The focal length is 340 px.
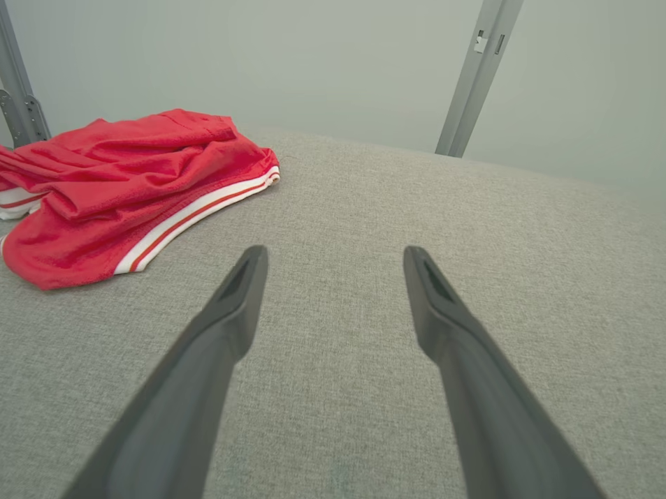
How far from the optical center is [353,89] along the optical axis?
2.180 ft

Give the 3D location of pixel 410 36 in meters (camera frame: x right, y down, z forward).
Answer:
(0.138, -0.380, 0.599)

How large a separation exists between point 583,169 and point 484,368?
0.89 meters

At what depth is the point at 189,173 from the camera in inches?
9.46

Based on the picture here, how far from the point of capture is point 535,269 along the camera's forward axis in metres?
0.27

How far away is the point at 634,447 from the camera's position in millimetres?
180

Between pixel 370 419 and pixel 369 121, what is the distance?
640 millimetres

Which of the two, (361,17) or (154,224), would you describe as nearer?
(154,224)

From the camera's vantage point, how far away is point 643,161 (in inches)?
29.15

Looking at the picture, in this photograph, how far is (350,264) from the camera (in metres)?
0.25

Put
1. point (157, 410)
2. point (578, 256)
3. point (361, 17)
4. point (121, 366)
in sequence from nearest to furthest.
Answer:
point (157, 410), point (121, 366), point (578, 256), point (361, 17)

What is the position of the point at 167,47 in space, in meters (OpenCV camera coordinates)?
(-0.312, -0.381, 0.619)

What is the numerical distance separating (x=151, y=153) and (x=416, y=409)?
0.828 ft

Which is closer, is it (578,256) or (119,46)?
(578,256)

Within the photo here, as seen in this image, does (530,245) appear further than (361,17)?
No

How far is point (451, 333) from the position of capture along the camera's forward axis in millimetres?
81

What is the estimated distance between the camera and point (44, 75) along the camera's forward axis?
65.3cm

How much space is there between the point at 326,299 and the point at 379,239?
0.248ft

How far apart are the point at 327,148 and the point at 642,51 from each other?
2.151 feet

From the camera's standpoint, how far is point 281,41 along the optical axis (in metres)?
0.61

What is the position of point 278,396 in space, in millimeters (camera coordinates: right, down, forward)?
(-28, 75, 176)

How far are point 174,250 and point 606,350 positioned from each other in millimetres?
294

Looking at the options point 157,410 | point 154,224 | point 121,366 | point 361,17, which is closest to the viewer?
point 157,410
